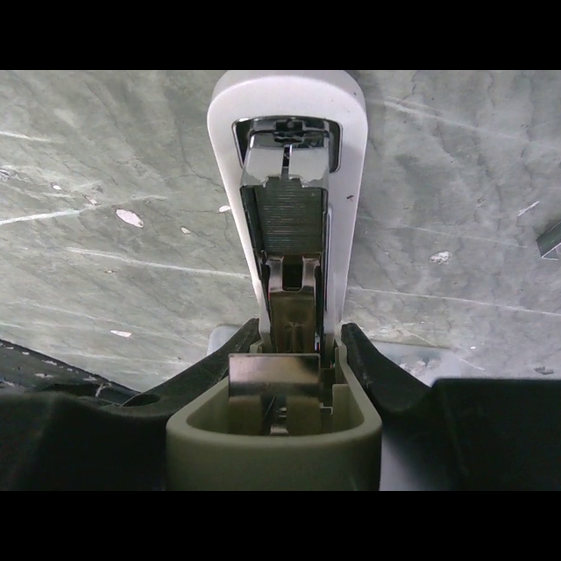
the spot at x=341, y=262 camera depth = 11.6 centimetres
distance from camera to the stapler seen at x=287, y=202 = 7.3 centimetres
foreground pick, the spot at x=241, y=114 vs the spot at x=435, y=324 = the spot at x=241, y=114
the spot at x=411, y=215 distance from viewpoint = 10.1 centimetres
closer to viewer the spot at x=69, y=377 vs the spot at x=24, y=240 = the spot at x=24, y=240
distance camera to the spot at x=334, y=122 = 6.8 centimetres
